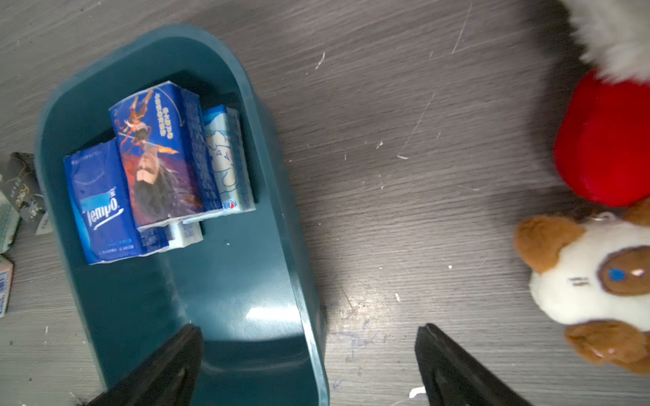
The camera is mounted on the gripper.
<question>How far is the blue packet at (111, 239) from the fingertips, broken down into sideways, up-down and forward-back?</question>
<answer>13.7 cm to the left / 0.0 cm up / 6.3 cm forward</answer>
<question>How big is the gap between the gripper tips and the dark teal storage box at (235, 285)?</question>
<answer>13.0 cm</answer>
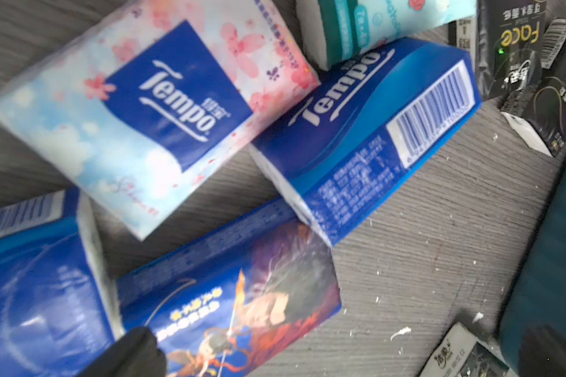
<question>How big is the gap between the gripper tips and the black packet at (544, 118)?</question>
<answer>17.8 cm</answer>
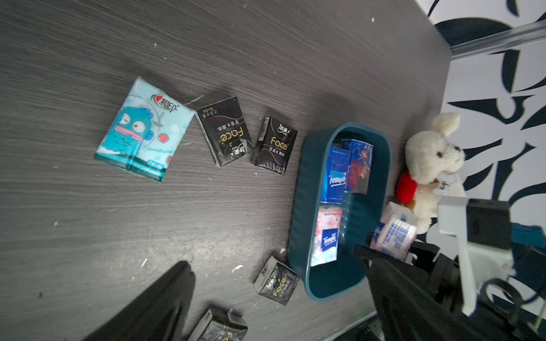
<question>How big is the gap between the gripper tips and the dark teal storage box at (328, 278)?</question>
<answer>26.3 cm</answer>
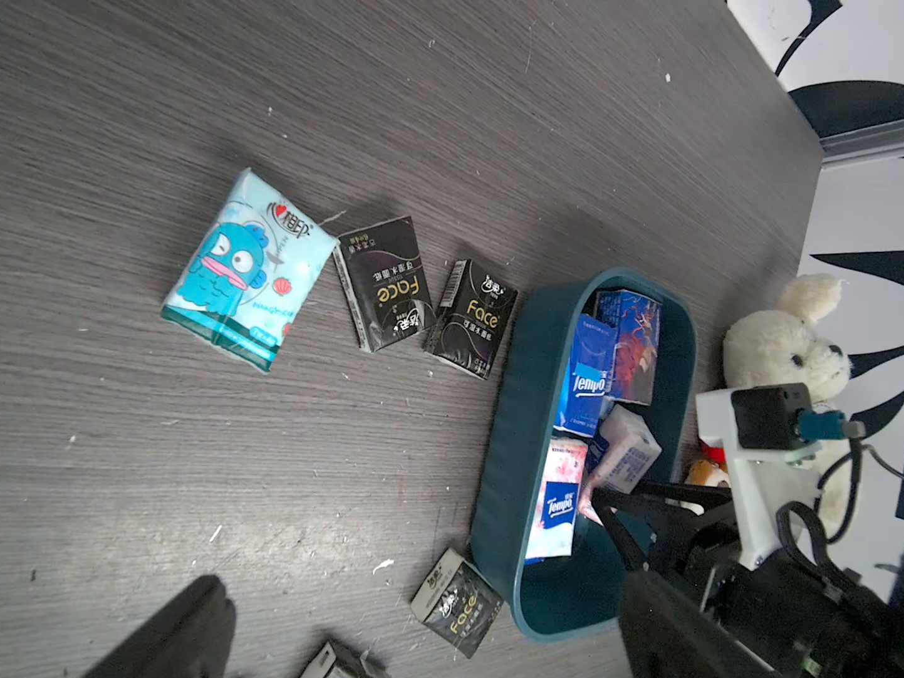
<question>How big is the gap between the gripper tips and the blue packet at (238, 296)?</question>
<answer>15.1 cm</answer>
